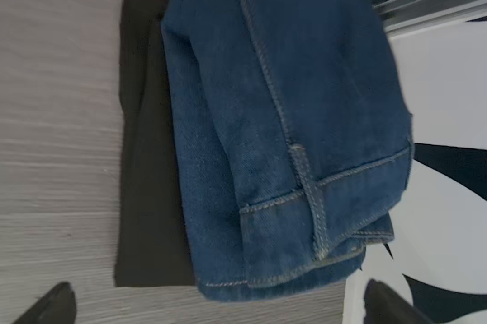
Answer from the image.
> Is 'go right' good advice for getting the gripper to the denim at x=290, y=116, judging by the camera view?
yes
> Suppose a fan blew on the fabric at x=152, y=262 from the side that faces away from the centre of the picture. Which way would it get pushed, right or left?
right
